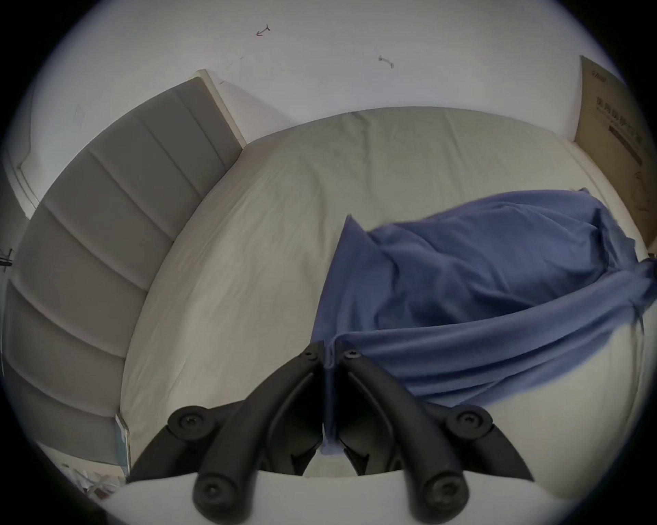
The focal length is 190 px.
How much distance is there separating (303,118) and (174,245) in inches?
22.91

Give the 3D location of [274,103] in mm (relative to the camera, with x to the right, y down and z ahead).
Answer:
(-189, -562, 514)

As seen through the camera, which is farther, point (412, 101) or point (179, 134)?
point (412, 101)

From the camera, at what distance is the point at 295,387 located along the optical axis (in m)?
0.068

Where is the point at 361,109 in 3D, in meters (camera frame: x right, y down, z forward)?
(0.109, -0.512, 0.513)

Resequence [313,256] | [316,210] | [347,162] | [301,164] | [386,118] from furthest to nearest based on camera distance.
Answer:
1. [386,118]
2. [301,164]
3. [347,162]
4. [316,210]
5. [313,256]

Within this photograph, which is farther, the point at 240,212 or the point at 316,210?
the point at 240,212

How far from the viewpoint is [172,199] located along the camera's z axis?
375 mm

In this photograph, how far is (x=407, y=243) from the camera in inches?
7.54

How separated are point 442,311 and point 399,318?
0.040 meters

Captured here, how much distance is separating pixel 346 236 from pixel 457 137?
362 mm

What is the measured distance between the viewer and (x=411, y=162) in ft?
0.915

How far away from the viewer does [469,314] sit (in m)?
0.142

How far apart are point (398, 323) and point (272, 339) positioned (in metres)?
0.125

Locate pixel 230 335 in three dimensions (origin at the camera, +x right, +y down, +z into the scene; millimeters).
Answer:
(-115, 85, 200)

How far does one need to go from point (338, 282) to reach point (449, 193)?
7.71 inches

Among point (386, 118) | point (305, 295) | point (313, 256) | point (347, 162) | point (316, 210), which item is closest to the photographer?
point (305, 295)

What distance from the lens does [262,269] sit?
0.785 feet

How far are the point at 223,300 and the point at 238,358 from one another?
0.083 meters

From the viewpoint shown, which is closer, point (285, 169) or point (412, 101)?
point (285, 169)

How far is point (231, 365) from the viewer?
0.179 meters

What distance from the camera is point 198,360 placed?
191mm

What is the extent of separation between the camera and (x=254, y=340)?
0.621ft
